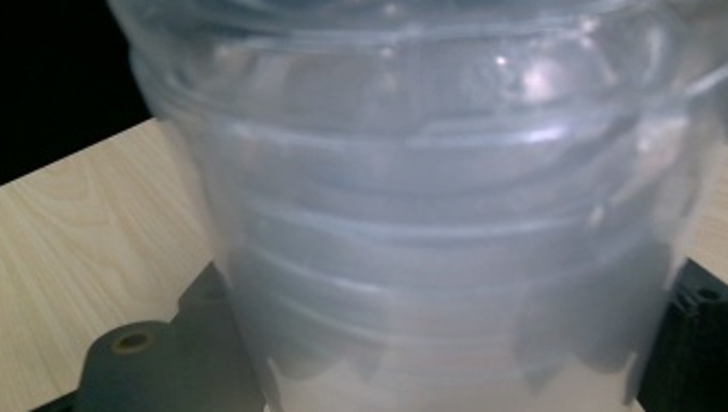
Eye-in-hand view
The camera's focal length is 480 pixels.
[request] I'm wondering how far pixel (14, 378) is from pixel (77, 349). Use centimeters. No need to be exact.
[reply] Roughly 3 centimeters.
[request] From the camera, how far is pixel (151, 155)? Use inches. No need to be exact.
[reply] Roughly 16 inches.
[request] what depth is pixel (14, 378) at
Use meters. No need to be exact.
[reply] Roughly 0.25 meters.
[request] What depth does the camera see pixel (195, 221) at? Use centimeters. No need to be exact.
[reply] Roughly 33 centimeters.
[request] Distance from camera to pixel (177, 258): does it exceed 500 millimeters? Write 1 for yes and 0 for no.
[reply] 0
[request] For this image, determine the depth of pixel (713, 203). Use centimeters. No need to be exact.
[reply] Roughly 27 centimeters.
